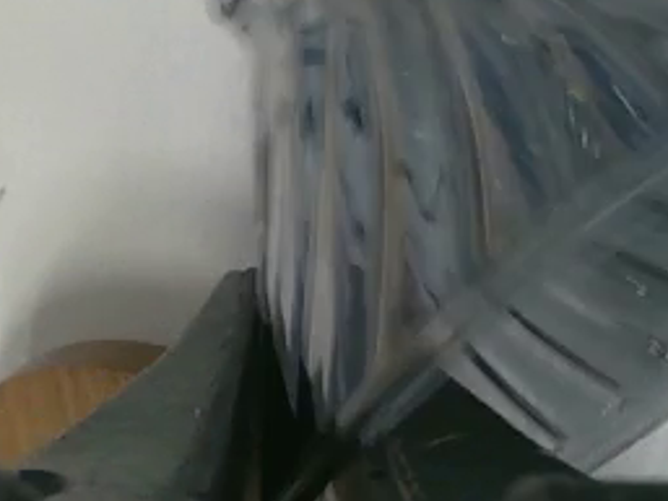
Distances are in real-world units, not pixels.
What is the distance between the point at x=24, y=247 and the point at x=544, y=292, measured point to point? Roughly is fine.
14 cm

Quick check: how far is the point at x=409, y=491 from the point at x=424, y=22? Roughly is fine.
7 cm

depth of the point at x=105, y=208
Roughly is fine.
21 cm

Looking at this photo, what's the depth of the point at x=424, y=22? Roughly is fine.
13 cm

Which of the point at x=409, y=491 and the point at x=463, y=92 is the camera farther from?
The point at x=463, y=92

How far is the point at x=456, y=125 from where the picture was taken? Roughly is fine.
12 cm

